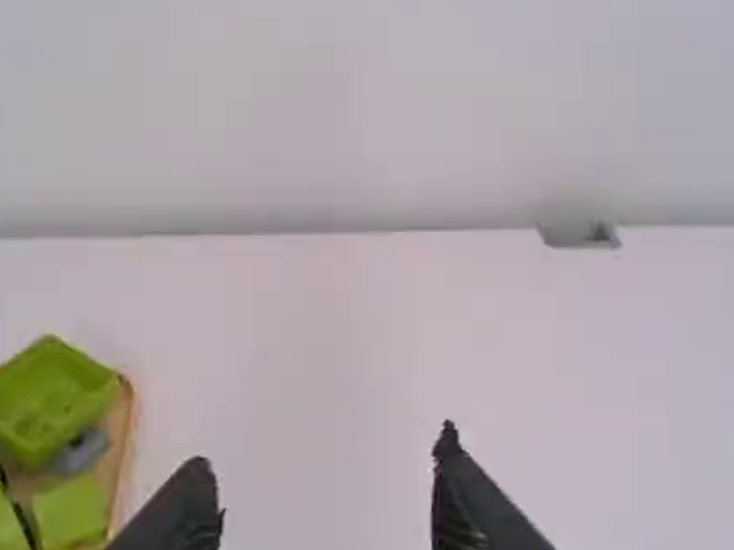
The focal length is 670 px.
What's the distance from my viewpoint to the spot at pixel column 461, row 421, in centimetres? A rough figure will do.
About 43cm.
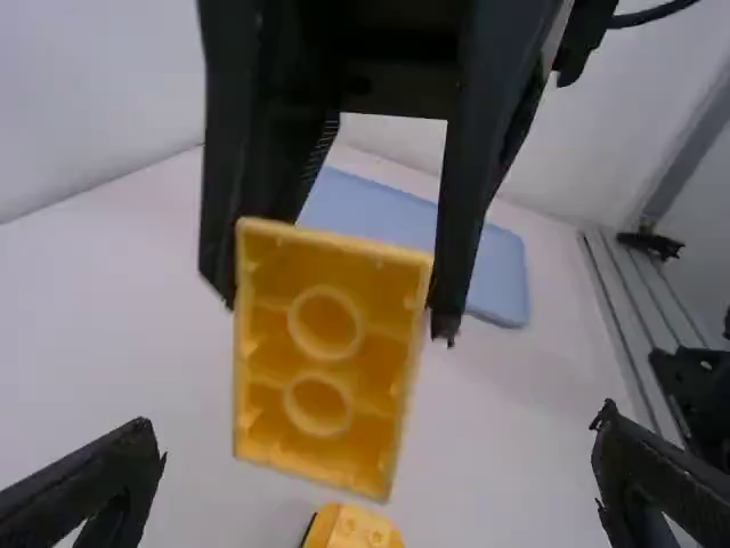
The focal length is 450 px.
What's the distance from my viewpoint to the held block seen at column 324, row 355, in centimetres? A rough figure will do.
About 8cm.
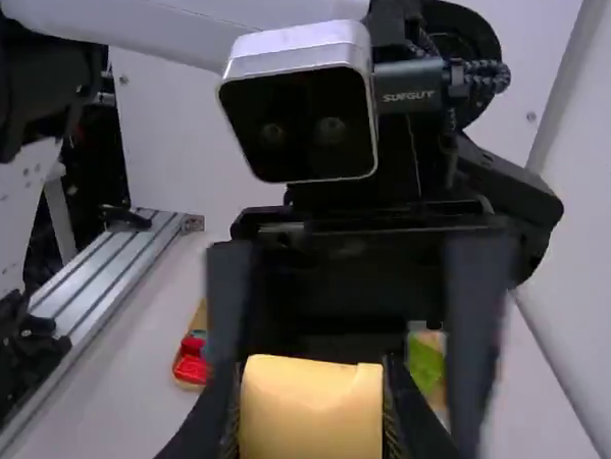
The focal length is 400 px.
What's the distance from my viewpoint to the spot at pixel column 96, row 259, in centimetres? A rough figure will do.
About 69cm.
